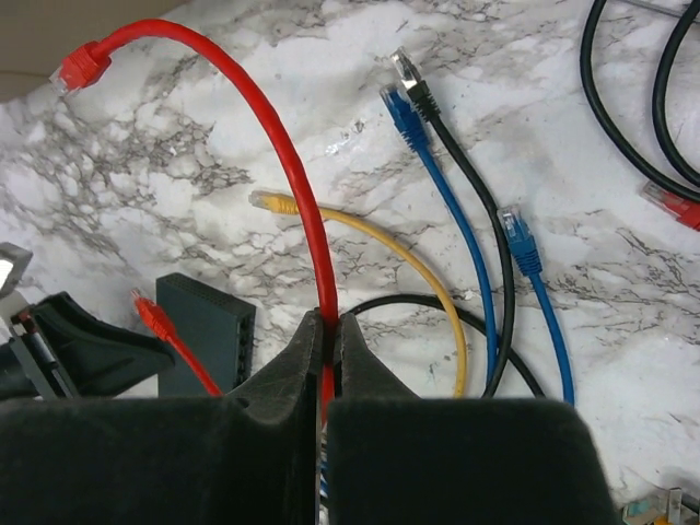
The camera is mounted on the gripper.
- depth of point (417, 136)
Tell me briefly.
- The distance between the lens and point (417, 136) is 26.1 cm.
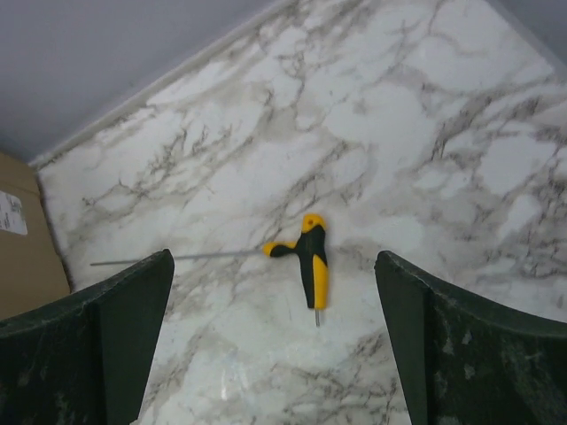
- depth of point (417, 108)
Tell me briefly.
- The distance between the lens and point (417, 108) is 30.0 cm.
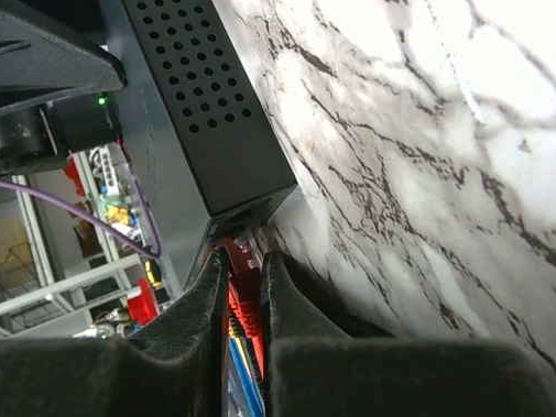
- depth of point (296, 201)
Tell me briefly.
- The distance between the lens and point (296, 201) is 12.0 cm.
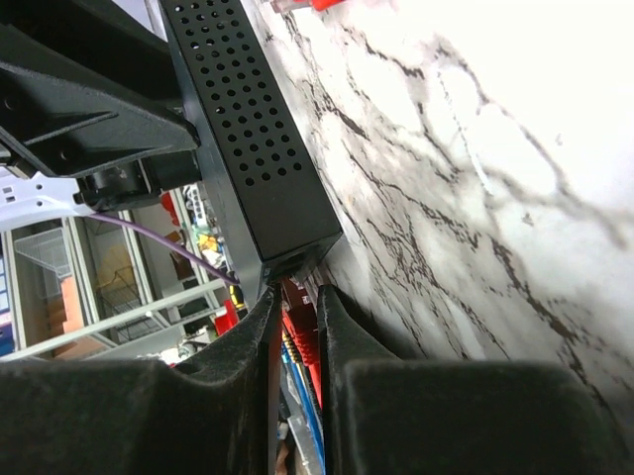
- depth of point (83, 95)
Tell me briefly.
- The distance between the lens and point (83, 95) is 16.3 cm.
